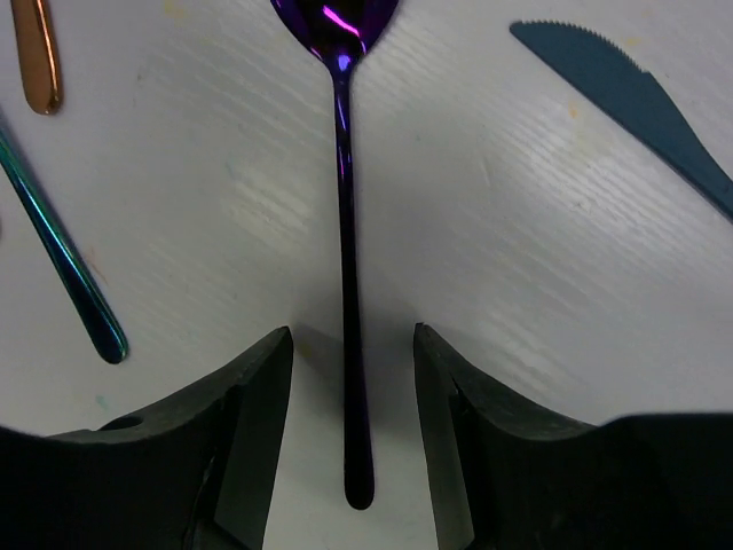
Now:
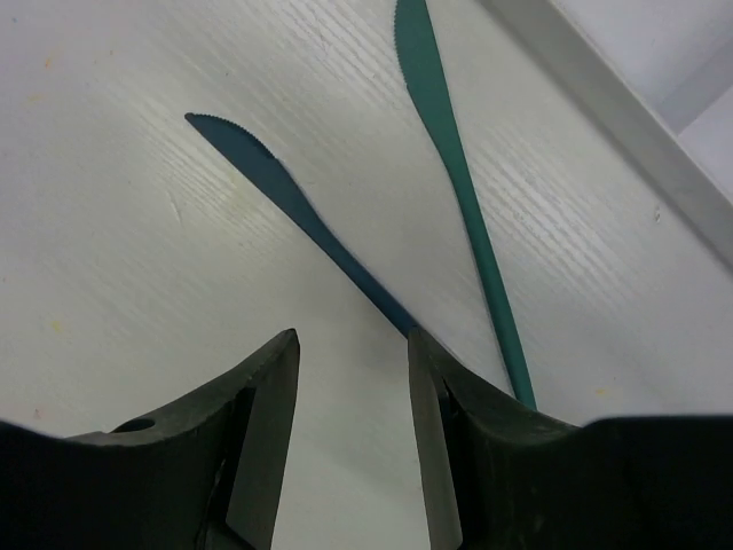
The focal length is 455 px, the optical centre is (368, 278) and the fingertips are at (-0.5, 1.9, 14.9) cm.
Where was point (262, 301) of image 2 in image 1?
[603, 280]
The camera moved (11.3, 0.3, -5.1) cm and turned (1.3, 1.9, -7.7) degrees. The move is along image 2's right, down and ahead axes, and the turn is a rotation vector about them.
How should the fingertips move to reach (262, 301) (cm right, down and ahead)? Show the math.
Match in image 1: (603, 280)
Lens distortion: small
With the camera's turn undone = (603, 280) rotated by (-1.3, -1.9, 7.7) degrees = (581, 320)
Shift in x = 581 - 262 = 319 px
Pixels from centre = 581 - 368 = 213 px
Depth = (focal length * move right - pixels from centre * move ahead) / shift = (455 * 11.3 - 213 * (-5.1)) / 319 = (5141.5 - (-1086.3)) / 319 = 6227.8 / 319 = 19.5 cm
Right of the camera = (x - centre x) * depth / focal length = (262 - 368) * 19.5 / 455 = -4.5 cm
Down from the camera = (y - centre y) * depth / focal length = (301 - 278) * 19.5 / 455 = 1.0 cm
From the fingertips = (right, down, depth) - fingertips = (-4.5, 1.0, 19.5) - (-0.5, 1.9, 14.9) = (-4.0, -0.9, 4.6) cm
If I closed now, would that point be between the fingertips? no
